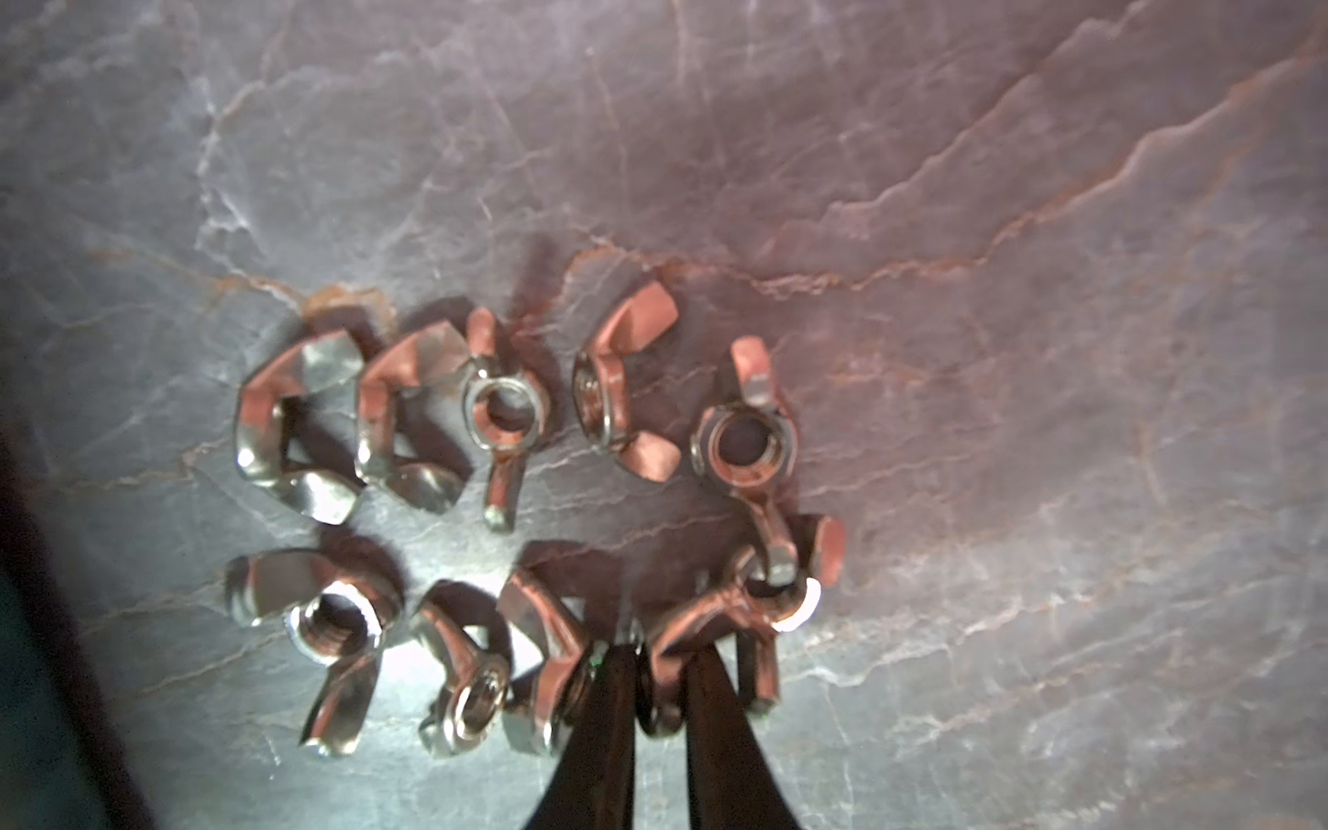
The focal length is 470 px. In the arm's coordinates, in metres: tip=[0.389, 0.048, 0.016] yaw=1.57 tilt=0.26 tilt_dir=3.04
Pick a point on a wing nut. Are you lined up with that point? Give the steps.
Wing nut: at (690, 624)
Where the gripper would land: (659, 674)
Error right in the picture ≈ 0.006 m
Error up in the picture ≈ 0.012 m
Picture right, in the arm's axes = (cos(yaw), sin(yaw)) = (cos(1.57), sin(1.57)) = (0.001, 1.000)
Picture up, in the arm's axes = (-sin(yaw), cos(yaw)) = (-1.000, 0.001)
Move = error right * picture right + error up * picture up = 0.006 * (0.001, 1.000) + 0.012 * (-1.000, 0.001) = (-0.012, 0.006) m
New position = tip + move = (0.389, 0.048) + (-0.012, 0.006) = (0.377, 0.054) m
Length of the move = sqrt((-0.012)^2 + 0.006^2) = 0.013 m
Lined up (within 0.02 m)? 0.013 < 0.02, so yes
